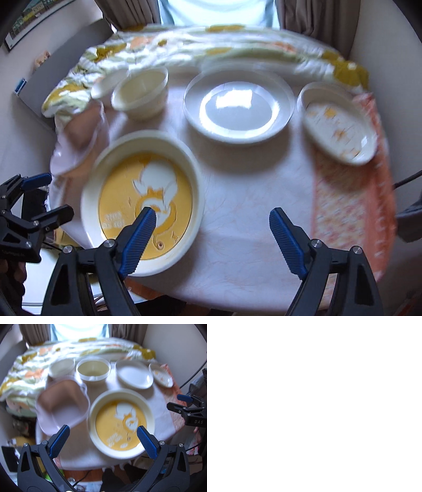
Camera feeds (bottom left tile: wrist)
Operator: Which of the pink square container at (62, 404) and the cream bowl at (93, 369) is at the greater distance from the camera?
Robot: cream bowl
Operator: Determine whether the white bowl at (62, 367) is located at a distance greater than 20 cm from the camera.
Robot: yep
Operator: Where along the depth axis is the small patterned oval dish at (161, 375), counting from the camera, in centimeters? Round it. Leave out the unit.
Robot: 42
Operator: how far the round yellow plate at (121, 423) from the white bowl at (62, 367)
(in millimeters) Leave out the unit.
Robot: 362
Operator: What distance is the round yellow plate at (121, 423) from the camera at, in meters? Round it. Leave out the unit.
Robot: 0.25
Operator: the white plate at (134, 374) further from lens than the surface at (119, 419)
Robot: yep
